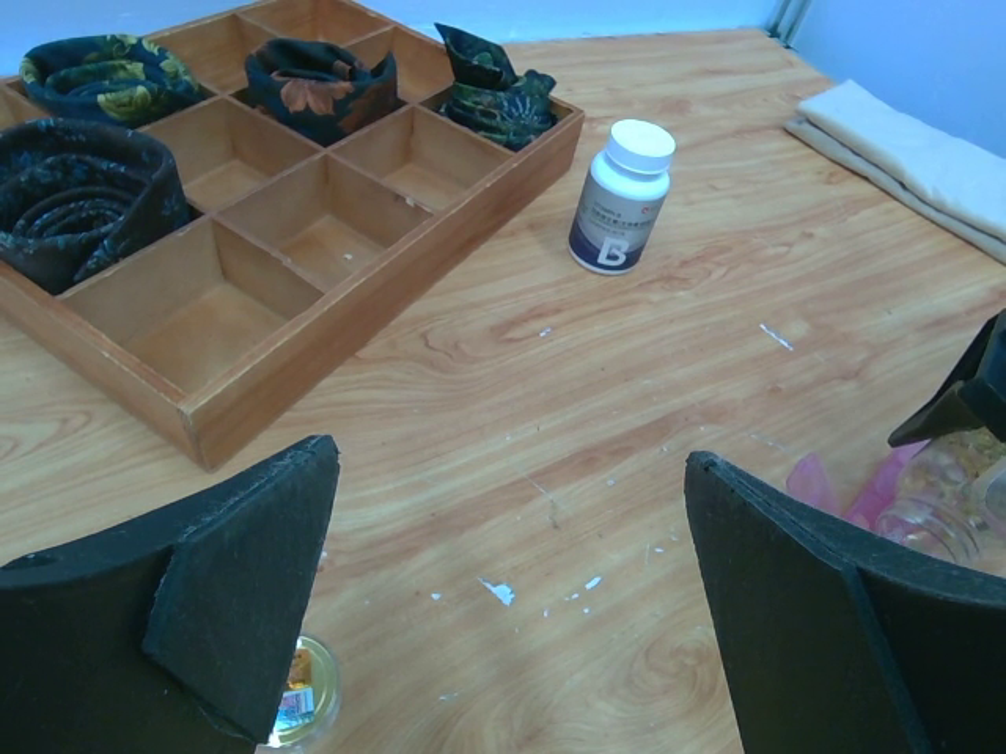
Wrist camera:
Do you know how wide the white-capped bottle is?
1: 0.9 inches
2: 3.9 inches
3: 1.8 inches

3

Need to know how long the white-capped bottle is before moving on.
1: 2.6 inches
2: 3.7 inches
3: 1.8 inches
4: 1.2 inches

2

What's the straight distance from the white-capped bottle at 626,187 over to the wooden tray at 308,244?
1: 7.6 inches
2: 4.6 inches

1

